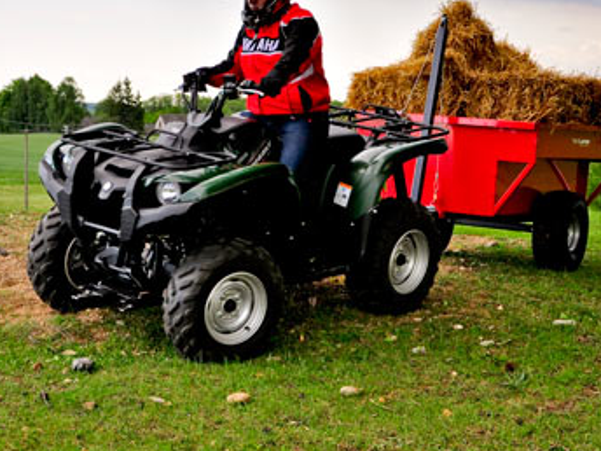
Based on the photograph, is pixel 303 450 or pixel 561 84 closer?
pixel 303 450

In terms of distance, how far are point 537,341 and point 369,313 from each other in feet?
4.49

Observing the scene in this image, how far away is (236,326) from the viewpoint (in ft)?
19.5

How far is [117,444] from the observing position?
4457mm

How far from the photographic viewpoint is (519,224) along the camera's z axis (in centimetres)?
975

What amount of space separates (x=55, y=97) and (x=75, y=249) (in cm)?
4442

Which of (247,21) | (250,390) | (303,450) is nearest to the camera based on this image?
(303,450)

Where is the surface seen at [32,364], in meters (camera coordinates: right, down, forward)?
(-1.67, 0.86, 5.69)

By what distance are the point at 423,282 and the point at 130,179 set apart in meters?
2.88

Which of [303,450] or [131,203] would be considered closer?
[303,450]

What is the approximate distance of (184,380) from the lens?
5437 mm

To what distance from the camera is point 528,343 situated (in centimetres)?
661

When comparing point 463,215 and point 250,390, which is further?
point 463,215

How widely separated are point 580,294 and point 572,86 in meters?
2.23

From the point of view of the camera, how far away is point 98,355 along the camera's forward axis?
5908mm

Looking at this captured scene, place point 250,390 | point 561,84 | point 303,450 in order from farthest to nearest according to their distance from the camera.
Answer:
point 561,84 → point 250,390 → point 303,450

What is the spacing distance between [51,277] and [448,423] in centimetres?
326

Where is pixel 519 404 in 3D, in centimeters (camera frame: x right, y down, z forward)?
(125, 102, 526)

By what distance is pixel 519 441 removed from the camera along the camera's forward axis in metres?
4.69

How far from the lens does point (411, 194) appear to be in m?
8.88

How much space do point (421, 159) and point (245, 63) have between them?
2.68m

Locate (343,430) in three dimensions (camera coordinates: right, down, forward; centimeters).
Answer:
(22, 106, 474)

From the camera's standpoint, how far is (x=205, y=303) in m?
5.61
